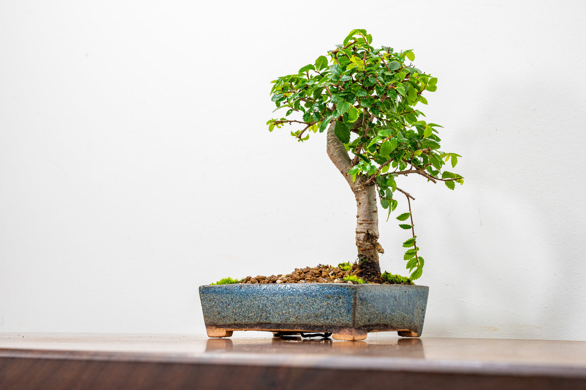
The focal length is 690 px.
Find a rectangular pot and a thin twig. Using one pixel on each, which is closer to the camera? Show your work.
Rectangular pot: at (315, 308), depth ≈ 57.4 cm
Thin twig: at (413, 231), depth ≈ 67.4 cm
Comparison: 57.4 < 67.4
Answer: rectangular pot
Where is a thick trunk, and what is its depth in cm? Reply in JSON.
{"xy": [363, 210], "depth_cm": 64.5}
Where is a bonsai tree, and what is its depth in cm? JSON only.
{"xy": [368, 133], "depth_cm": 65.7}
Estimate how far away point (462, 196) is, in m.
0.726
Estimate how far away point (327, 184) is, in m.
0.799
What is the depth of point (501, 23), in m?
0.738
